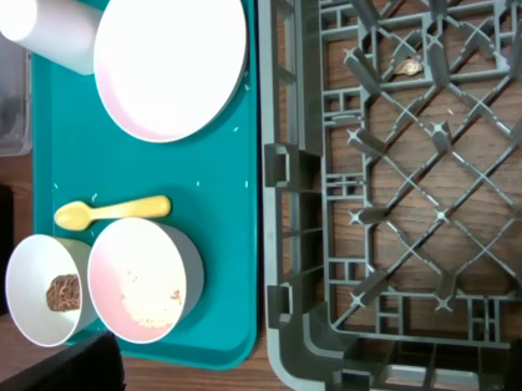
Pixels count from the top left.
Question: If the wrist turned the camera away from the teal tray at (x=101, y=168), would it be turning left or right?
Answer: right

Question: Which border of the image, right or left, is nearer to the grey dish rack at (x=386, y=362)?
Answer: right

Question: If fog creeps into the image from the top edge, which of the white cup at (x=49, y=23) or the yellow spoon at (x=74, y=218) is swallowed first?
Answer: the white cup

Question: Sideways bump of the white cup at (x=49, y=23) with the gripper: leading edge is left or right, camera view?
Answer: left

